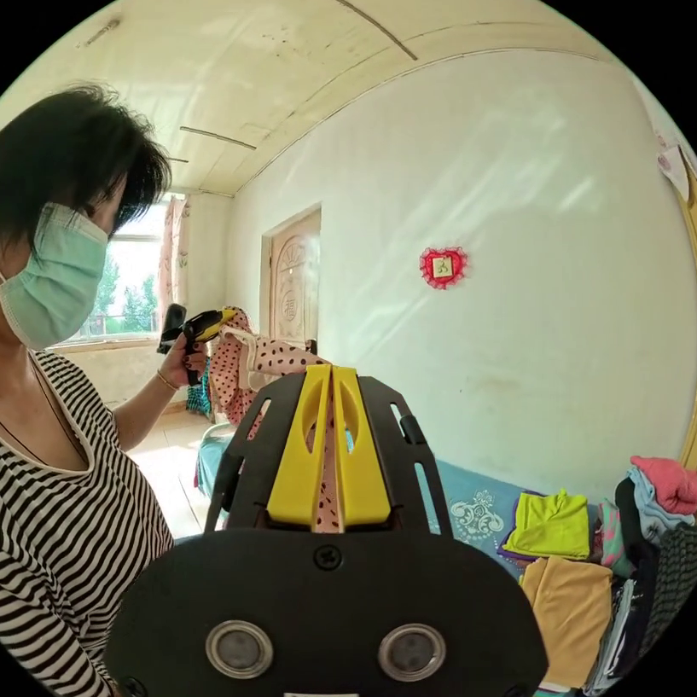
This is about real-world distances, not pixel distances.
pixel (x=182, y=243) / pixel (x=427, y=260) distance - 366 cm
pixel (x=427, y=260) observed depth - 142 cm
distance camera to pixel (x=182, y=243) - 304 cm
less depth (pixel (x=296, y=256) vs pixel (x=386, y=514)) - pixel (x=386, y=514)
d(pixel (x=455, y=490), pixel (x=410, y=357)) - 85 cm
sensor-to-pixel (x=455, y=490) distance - 106 cm
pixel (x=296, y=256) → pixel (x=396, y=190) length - 135 cm
